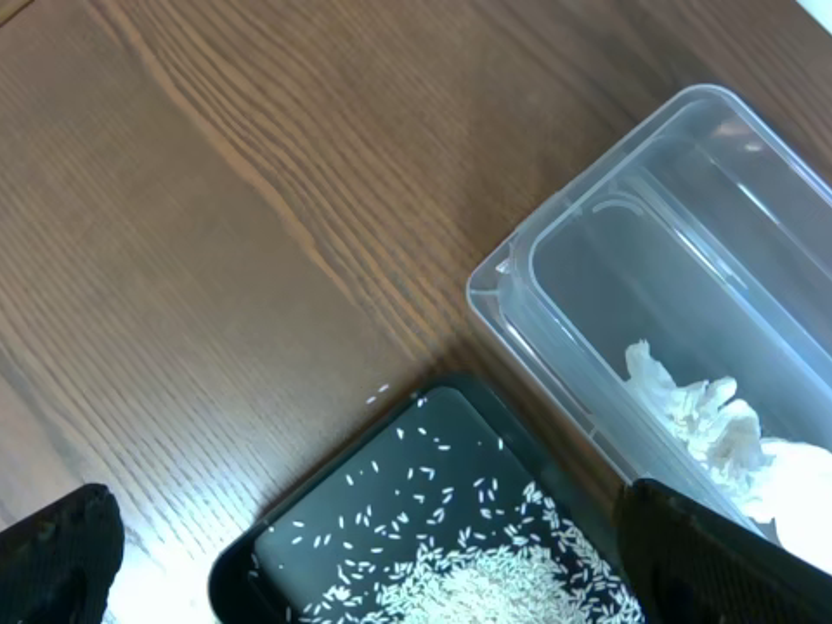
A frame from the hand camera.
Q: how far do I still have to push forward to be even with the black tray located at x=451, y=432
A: 199 mm
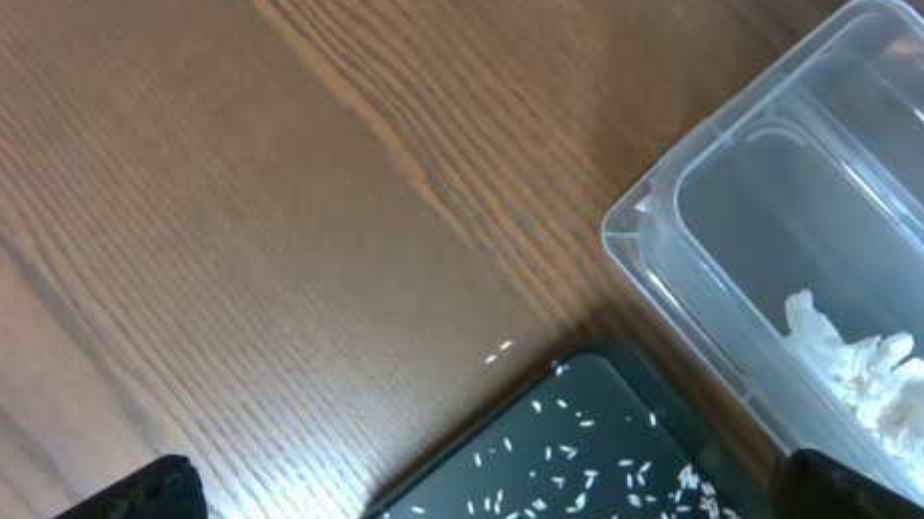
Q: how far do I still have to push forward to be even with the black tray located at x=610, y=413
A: 194 mm
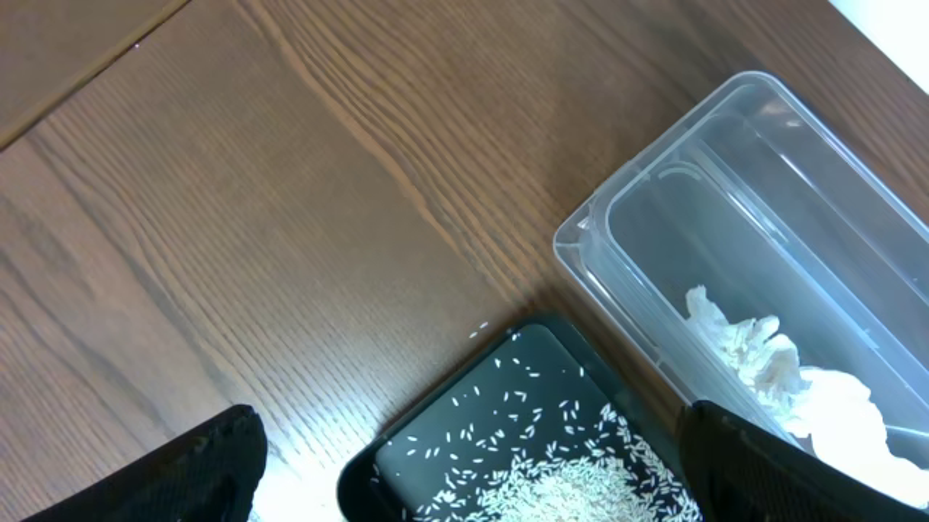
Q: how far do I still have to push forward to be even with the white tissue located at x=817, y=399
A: 158 mm
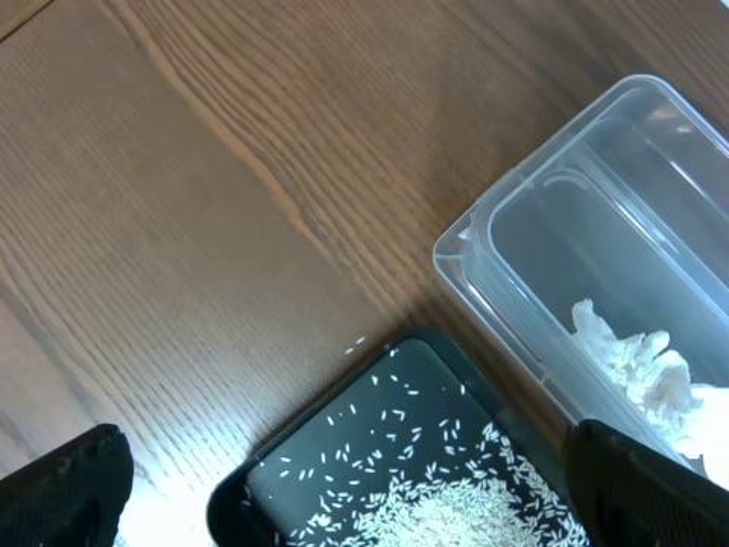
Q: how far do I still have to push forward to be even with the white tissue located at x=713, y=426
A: 157 mm
